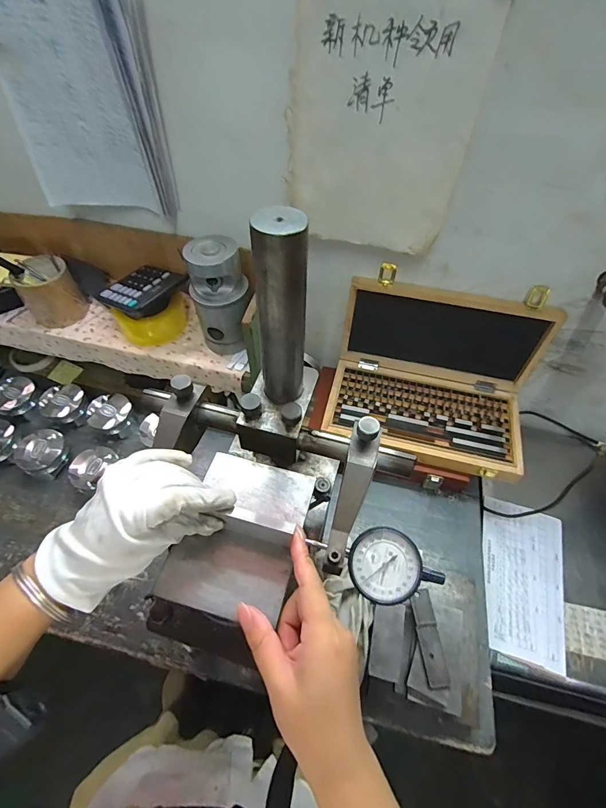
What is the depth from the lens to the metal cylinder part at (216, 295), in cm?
61.5
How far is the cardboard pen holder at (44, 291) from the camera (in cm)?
67.7
